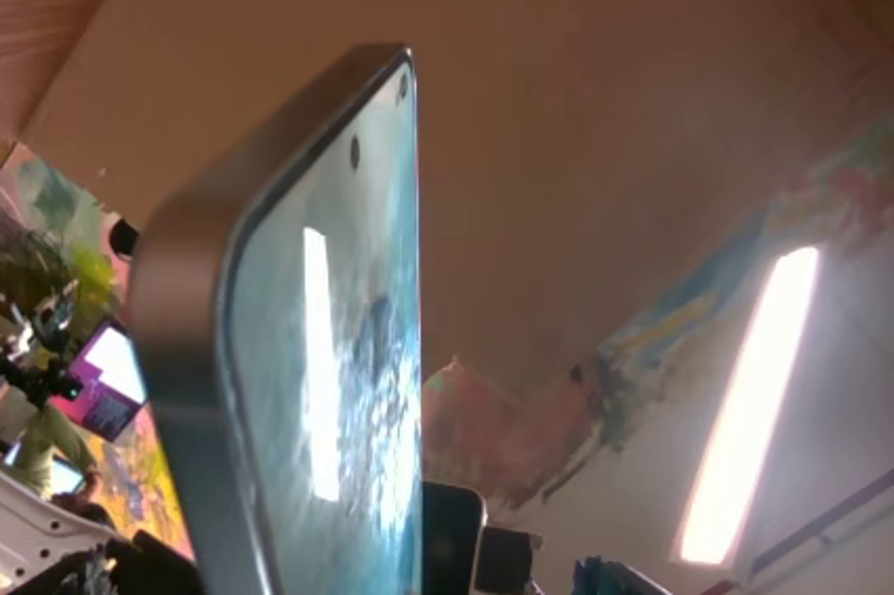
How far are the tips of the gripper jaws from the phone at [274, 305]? 5.5 centimetres
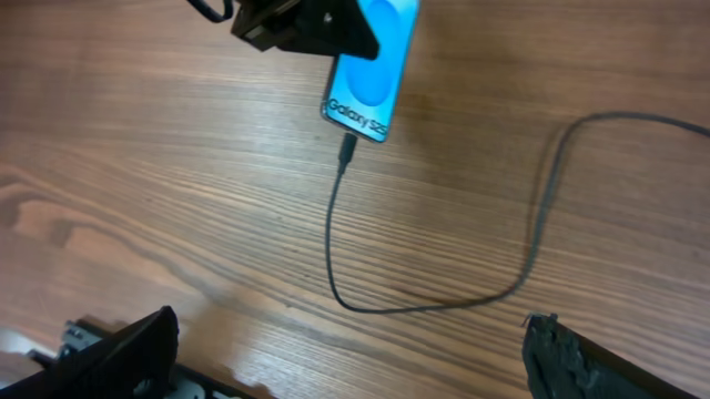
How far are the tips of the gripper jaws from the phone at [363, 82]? 24.3 centimetres
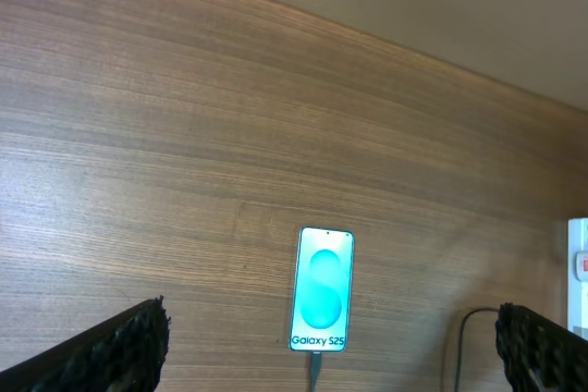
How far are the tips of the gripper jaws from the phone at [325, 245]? 34.8 centimetres
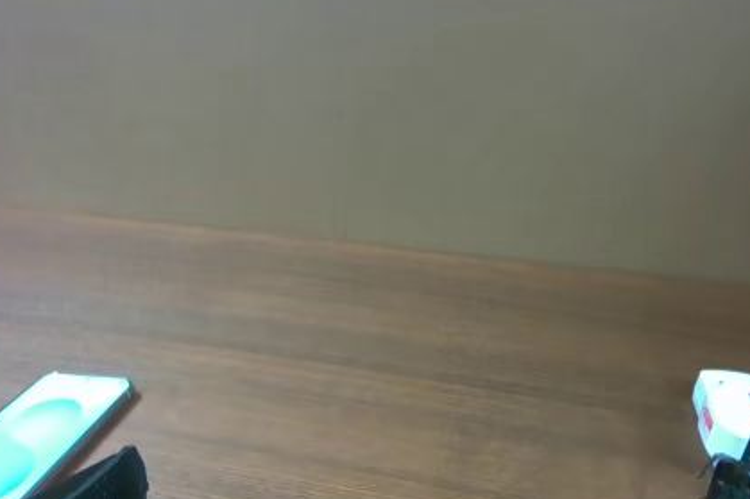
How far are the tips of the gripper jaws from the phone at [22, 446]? 35.3 centimetres
